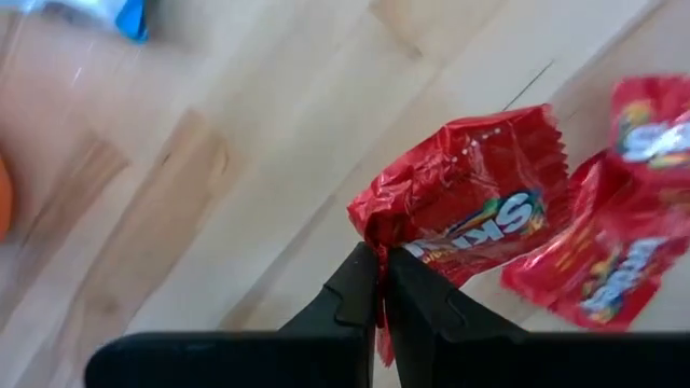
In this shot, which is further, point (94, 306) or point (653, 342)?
point (94, 306)

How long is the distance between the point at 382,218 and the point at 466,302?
36 mm

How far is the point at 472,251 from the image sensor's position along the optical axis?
11.1cm

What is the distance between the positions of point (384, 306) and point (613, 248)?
0.423ft

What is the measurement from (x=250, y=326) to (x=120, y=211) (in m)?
0.104

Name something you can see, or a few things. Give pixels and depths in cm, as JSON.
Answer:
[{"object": "red candy", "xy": [473, 210], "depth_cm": 10.1}]

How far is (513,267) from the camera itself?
17.2cm

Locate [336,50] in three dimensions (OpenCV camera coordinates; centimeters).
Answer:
(-0.5, -6.9, 16.3)

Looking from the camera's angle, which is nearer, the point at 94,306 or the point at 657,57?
the point at 657,57

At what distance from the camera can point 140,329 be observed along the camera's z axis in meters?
0.231

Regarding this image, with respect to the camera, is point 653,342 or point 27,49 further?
point 27,49

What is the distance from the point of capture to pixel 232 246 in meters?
0.202

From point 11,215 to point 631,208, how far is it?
329mm

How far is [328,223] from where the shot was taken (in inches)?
7.43

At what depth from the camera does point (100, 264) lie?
0.221 m

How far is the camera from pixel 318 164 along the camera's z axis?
180 mm

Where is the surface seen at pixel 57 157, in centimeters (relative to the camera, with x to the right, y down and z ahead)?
(-17.1, -2.3, 20.3)

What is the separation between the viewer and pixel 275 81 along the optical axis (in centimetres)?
17.2
